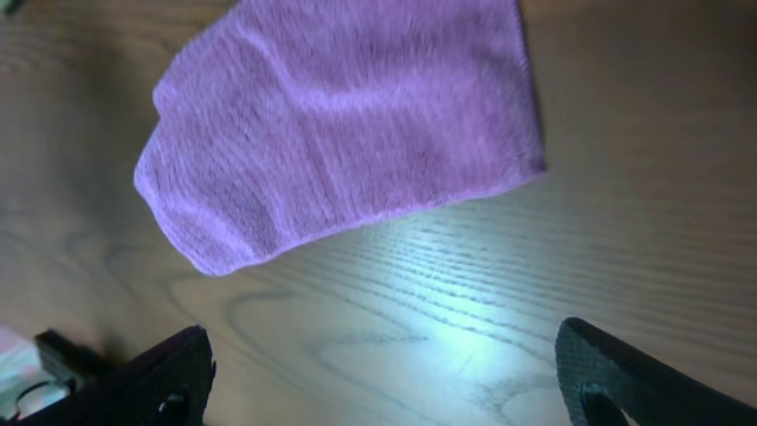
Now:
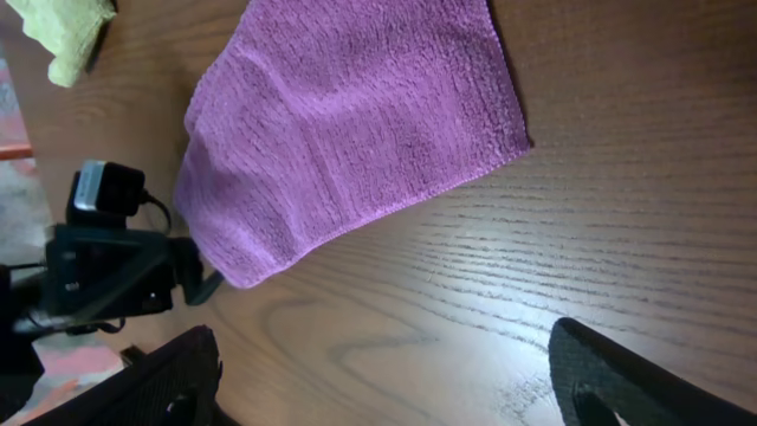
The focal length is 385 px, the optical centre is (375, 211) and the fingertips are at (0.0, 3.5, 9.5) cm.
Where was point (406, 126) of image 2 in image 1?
[420, 135]
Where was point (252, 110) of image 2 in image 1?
[246, 97]
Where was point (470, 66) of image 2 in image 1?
[501, 91]
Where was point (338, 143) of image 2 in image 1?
[342, 143]
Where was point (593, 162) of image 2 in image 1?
[601, 191]
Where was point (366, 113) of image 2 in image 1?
[377, 116]
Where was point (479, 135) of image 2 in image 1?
[502, 157]
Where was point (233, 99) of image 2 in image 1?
[225, 82]
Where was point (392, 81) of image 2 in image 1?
[413, 90]
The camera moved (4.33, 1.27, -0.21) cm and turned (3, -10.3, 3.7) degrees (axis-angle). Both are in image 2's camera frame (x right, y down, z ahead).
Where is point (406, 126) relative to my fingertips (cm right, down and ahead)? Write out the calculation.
In image 1: (420, 135)
Lens distortion: small
With the camera's turn undone = (420, 135) rotated by (-3, 10.3, -3.7) degrees = (487, 148)
Disparity in x = 487 - 406 = 81 px
Pixels from centre = 487 - 375 = 112 px
Depth = (focal length · move right - pixels from centre · move ahead) / disparity = (385 · 4.33 - 112 · (-0.21)) / 81 = (1667.05 - (-23.52)) / 81 = 1690.57 / 81 = 20.9 cm
Right of the camera = (x - centre x) · depth / focal length = (406 - 375) · 20.9 / 385 = 1.7 cm
Down from the camera = (y - centre y) · depth / focal length = (126 - 211) · 20.9 / 385 = -4.6 cm
From the fingertips = (right, down, depth) - fingertips = (1.7, -4.6, 20.9) - (0.0, 3.5, 9.5) = (1.7, -8.1, 11.4) cm
Between the fingers? no
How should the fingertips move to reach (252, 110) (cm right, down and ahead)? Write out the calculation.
In image 1: (246, 97)
Lens distortion: small
With the camera's turn undone = (246, 97) rotated by (-3, 10.3, -3.7) degrees = (315, 129)
Disparity in x = 315 - 252 = 63 px
Pixels from centre = 315 - 375 = -60 px
Depth = (focal length · move right - pixels from centre · move ahead) / disparity = (385 · 4.33 - (-60) · (-0.21)) / 63 = (1667.05 - 12.6) / 63 = 1654.45 / 63 = 26.3 cm
Right of the camera = (x - centre x) · depth / focal length = (252 - 375) · 26.3 / 385 = -8.4 cm
Down from the camera = (y - centre y) · depth / focal length = (110 - 211) · 26.3 / 385 = -6.9 cm
From the fingertips = (right, down, depth) - fingertips = (-8.4, -6.9, 26.3) - (0.0, 3.5, 9.5) = (-8.4, -10.4, 16.8) cm
Between the fingers? no
